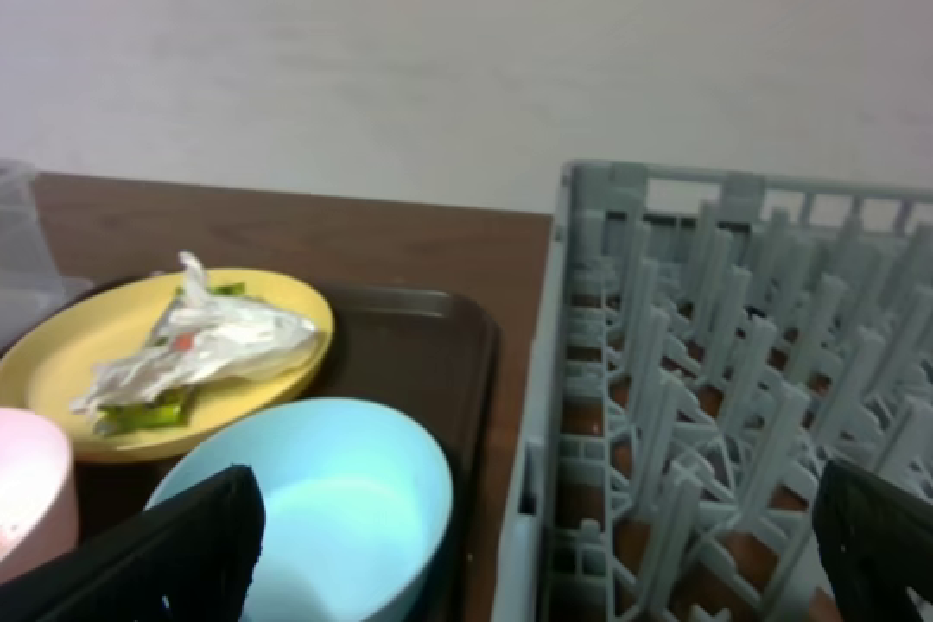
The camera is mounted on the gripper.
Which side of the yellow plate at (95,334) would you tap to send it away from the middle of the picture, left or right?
right
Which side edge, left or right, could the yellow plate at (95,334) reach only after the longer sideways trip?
right
